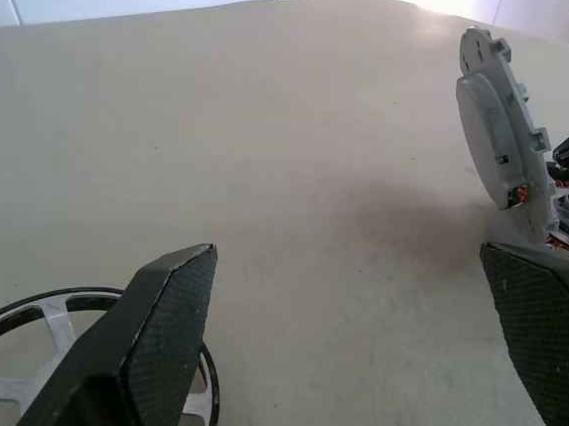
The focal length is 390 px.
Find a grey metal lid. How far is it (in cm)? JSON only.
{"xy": [507, 148], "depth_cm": 16.6}
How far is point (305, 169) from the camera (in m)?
0.273
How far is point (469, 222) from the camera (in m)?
0.235
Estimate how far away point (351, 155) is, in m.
0.290
